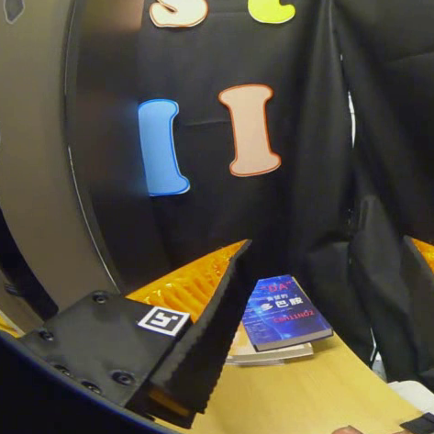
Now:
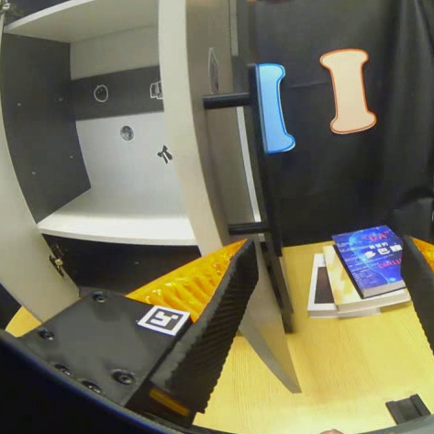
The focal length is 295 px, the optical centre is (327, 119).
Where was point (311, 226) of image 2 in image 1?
hidden
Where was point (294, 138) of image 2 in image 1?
[189, 180]
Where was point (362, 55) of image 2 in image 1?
[266, 91]
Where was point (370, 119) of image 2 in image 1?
[274, 161]
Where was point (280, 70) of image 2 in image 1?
[173, 106]
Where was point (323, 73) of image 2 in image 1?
[222, 111]
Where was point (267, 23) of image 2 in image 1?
[165, 54]
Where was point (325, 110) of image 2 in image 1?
[223, 151]
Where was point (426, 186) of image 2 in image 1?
[339, 231]
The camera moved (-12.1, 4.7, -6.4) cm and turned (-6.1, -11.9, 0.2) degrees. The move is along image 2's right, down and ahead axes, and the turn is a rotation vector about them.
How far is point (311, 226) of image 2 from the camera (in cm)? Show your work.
Same point in image 1: hidden, so can't triangulate
Depth by eye ≈ 97.5 cm
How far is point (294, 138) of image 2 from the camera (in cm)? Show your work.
Same point in image 1: (189, 180)
Lens distortion: too large to triangulate
Depth by eye ≈ 93.7 cm
